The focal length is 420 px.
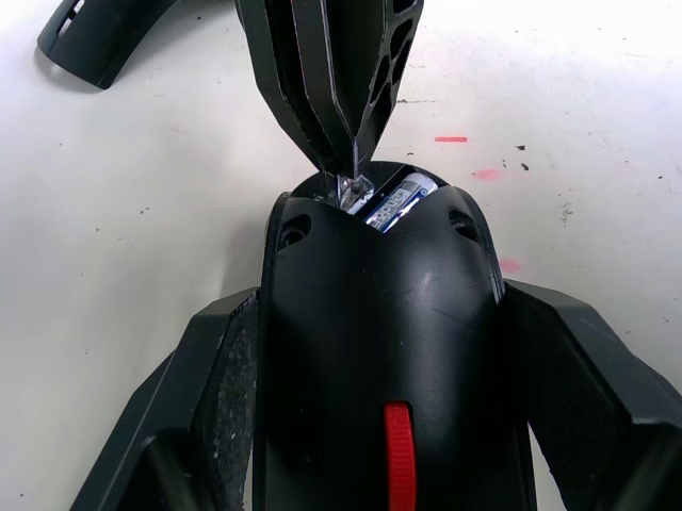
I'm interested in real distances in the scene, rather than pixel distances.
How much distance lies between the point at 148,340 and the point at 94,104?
11.1 centimetres

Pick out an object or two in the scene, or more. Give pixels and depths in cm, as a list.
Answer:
- mouse cover [101,38]: 17.2 cm
- red scroll wheel [398,467]: 6.8 cm

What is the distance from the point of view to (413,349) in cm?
8.1

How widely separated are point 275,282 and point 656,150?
0.139m

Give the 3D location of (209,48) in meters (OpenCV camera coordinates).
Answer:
(-0.059, -0.091, 0.186)

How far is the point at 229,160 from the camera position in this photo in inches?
5.82

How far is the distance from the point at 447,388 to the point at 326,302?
2.9cm

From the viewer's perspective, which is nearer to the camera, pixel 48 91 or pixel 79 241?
pixel 79 241

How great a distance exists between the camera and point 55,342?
114mm

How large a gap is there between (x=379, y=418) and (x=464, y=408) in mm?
16

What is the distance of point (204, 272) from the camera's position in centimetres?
12.4

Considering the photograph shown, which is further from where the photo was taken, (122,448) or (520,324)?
(520,324)

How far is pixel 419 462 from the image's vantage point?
0.237 feet

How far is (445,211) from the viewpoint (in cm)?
10.1

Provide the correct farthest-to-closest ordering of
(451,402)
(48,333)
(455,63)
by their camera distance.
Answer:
(455,63), (48,333), (451,402)

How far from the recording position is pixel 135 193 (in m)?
0.142

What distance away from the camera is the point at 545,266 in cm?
12.1

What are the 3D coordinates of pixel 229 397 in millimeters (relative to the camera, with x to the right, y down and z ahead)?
(-18, 23, 67)
